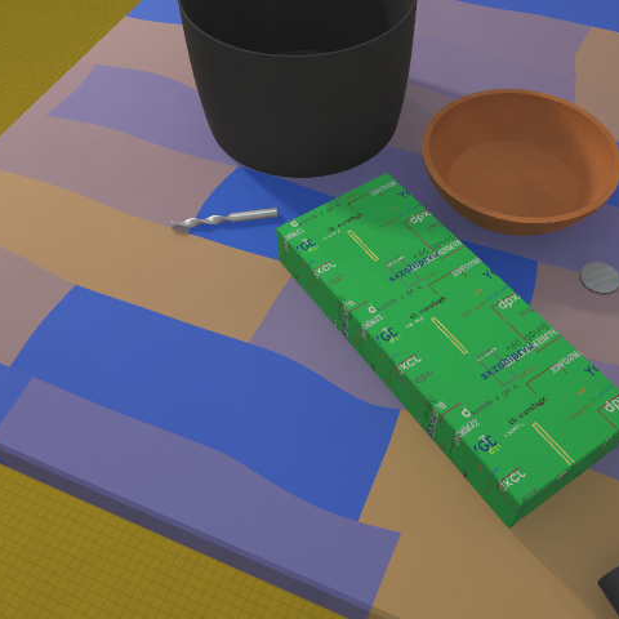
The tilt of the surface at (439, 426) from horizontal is 90 degrees.
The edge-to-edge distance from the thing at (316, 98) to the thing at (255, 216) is 1.2 in.
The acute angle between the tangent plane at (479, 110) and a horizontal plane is 66 degrees.
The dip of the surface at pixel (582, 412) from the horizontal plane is 0 degrees.
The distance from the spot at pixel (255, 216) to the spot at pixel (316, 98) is 3.0 in.
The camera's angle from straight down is 37 degrees.
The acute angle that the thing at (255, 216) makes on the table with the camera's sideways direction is 8 degrees.
